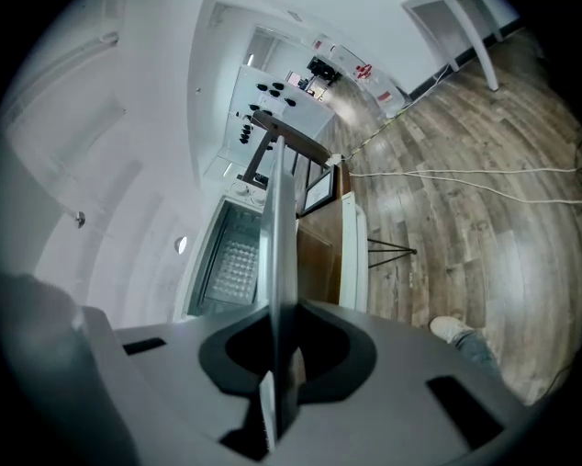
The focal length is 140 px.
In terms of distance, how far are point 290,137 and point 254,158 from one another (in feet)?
2.17

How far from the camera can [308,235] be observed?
13.59 inches

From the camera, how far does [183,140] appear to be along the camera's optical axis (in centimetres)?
153.6

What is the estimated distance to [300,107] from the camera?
96.28 inches

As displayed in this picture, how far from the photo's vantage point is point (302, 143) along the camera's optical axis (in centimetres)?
155.7

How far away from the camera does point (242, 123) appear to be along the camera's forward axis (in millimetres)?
2878

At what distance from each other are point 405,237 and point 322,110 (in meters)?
3.27

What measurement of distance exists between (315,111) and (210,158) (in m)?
3.12

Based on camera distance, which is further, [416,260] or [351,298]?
[416,260]

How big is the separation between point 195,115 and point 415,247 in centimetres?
282.1

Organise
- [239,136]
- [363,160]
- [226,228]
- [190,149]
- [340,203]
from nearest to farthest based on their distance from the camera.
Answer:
1. [340,203]
2. [226,228]
3. [363,160]
4. [190,149]
5. [239,136]

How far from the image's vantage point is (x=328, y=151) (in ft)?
5.81

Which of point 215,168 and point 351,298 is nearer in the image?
point 351,298

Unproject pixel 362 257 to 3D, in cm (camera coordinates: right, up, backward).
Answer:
(13.2, -4.6, -23.8)

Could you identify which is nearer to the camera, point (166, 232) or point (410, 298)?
point (410, 298)

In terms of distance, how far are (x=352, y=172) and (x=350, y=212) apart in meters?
1.46

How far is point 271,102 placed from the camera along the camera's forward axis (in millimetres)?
2393

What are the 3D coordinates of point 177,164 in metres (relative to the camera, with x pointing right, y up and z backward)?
(-2.124, 1.283, -1.984)

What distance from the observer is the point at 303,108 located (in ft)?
8.14

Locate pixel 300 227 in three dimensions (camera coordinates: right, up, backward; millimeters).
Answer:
(28, 16, -397)

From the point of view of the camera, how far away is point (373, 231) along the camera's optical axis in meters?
0.98

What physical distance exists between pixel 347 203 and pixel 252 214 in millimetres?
278

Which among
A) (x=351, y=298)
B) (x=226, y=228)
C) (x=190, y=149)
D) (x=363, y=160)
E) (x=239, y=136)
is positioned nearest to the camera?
(x=351, y=298)
